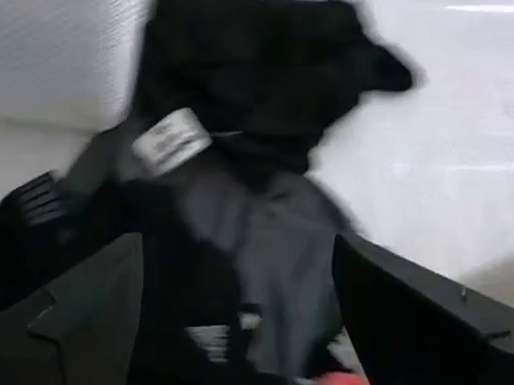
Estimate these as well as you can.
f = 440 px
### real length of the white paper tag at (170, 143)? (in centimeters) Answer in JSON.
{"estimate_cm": 5.7}

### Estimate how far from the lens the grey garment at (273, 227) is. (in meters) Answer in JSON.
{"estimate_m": 0.356}

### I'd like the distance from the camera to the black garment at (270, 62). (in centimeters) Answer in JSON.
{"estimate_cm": 38.8}

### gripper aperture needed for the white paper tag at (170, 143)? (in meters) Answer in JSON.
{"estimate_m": 0.038}

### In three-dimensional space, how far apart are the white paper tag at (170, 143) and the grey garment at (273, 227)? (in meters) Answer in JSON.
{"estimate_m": 0.107}

